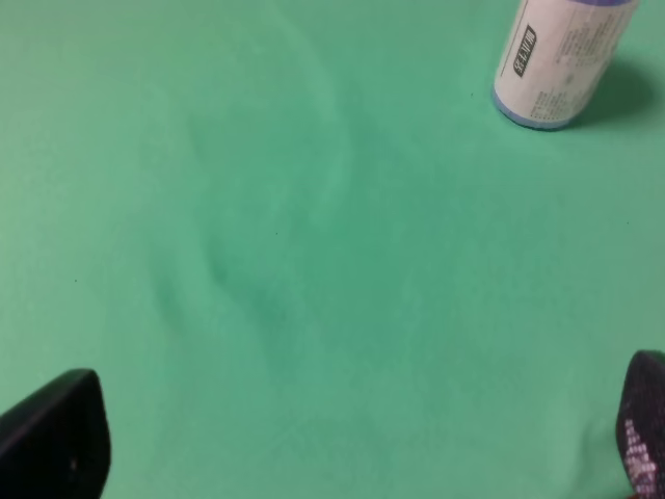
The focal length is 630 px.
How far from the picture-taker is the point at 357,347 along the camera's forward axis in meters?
0.35

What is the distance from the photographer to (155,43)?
461 millimetres

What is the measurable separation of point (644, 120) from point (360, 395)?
0.897 ft

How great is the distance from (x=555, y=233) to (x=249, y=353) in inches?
7.80

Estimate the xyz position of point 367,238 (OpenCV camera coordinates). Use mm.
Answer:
(22, -4, 386)

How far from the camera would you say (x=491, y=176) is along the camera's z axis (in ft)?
1.34

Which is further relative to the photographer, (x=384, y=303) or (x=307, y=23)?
(x=307, y=23)

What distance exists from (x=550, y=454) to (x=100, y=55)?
390 mm

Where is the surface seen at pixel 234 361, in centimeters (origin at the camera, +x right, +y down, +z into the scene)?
(-5.3, 6.3, 34.8)

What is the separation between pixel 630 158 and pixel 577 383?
162 mm

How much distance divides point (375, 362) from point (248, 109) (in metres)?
0.20

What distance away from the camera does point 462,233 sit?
1.273ft

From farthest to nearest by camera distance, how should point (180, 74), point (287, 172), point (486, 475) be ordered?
point (180, 74)
point (287, 172)
point (486, 475)

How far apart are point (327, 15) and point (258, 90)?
0.291 feet

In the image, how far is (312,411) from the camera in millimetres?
336

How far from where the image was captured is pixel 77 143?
41.7 centimetres

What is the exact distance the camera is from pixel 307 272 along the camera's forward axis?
37.4cm

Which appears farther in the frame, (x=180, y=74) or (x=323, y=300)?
(x=180, y=74)

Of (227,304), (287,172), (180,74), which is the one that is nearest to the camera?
(227,304)

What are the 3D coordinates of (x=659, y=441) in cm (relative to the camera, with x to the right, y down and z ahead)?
(5.1, 3.0, 9.9)

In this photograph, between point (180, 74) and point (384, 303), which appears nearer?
point (384, 303)

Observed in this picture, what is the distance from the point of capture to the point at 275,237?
1.264 feet

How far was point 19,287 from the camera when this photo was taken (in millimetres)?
368
